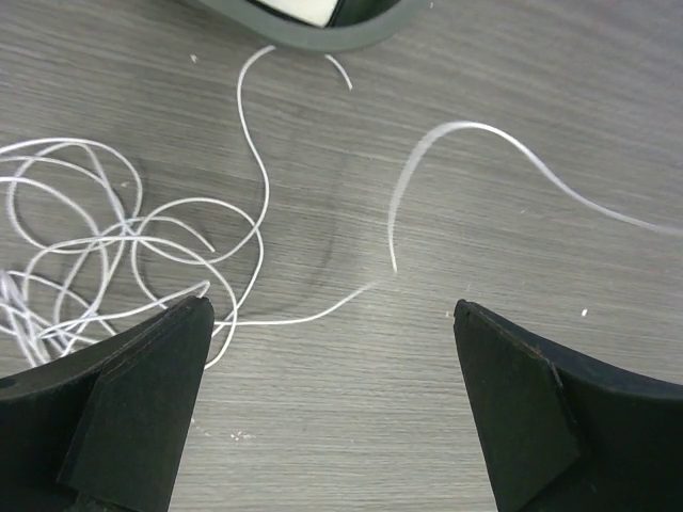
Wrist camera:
**Question:** need distance the spot at pixel [132, 88] to the spot at pixel [305, 397]
(Unit: m)
**Answer:** 0.194

**Question:** Which is more close to camera, the spot at pixel [305, 397] or the spot at pixel [102, 495]?
**Answer:** spot at pixel [102, 495]

**Question:** Which is closer: the spot at pixel [15, 243], the spot at pixel [221, 463]?
**Answer:** spot at pixel [15, 243]

**Question:** Say the depth of the spot at pixel [299, 226]. (Unit: m)
**Answer:** 0.239

**Question:** The spot at pixel [132, 88] and the spot at pixel [376, 225]: which of them is farther from the lens?
**Answer:** spot at pixel [376, 225]

**Question:** Please compute the straight-line distance between the spot at pixel [376, 225] and the spot at pixel [299, 226]. (Unit: m)
**Answer:** 0.046

